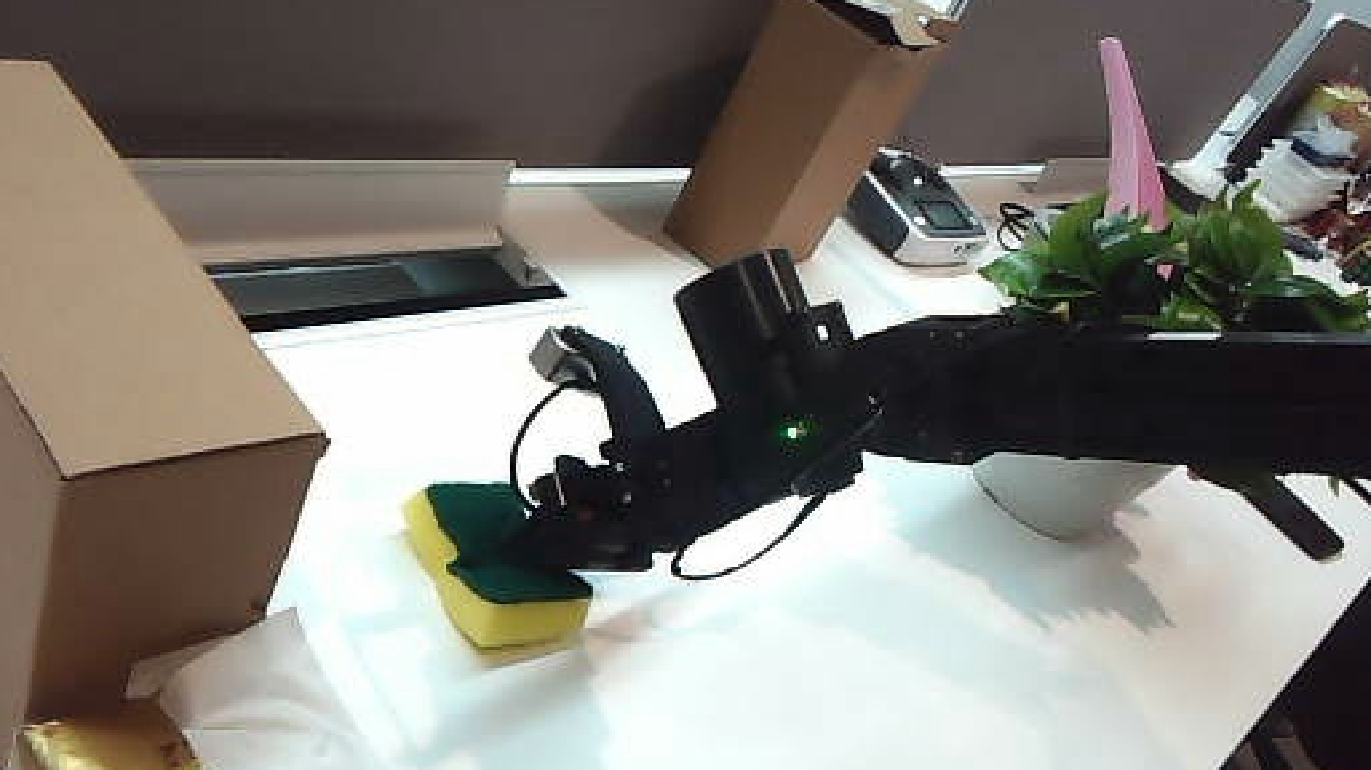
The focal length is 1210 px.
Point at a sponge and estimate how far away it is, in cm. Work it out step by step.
Location: (503, 605)
Edge pixels: (428, 486), (549, 640)
Size in pixels = sqrt((549 - 428)^2 + (640 - 486)^2) = 196 px
Physical size: about 10.6 cm
Distance = focal length * physical size / size in pixels = 1210 * 10.6 / 196 = 65.4 cm
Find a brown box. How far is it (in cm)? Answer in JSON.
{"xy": [76, 453], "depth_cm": 37.1}
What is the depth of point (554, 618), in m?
0.642
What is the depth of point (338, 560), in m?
0.631
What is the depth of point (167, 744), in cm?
43.8
